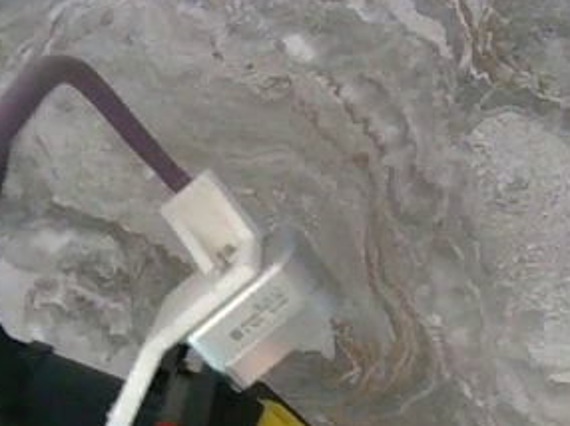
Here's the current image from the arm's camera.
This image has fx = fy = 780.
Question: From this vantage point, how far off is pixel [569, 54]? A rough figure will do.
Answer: 13 inches

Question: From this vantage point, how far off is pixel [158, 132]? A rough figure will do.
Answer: 19 inches

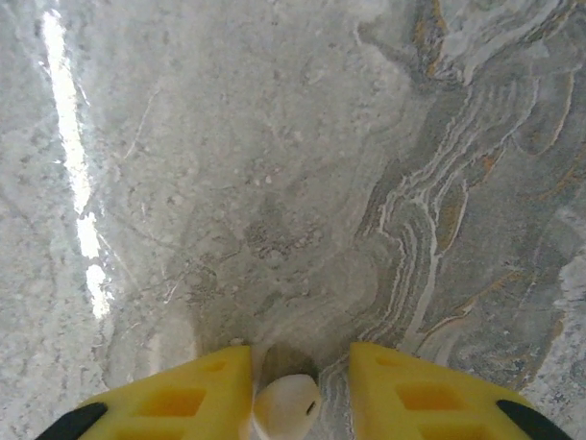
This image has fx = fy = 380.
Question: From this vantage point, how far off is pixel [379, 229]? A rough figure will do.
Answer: 3 inches

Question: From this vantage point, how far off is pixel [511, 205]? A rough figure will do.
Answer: 3 inches

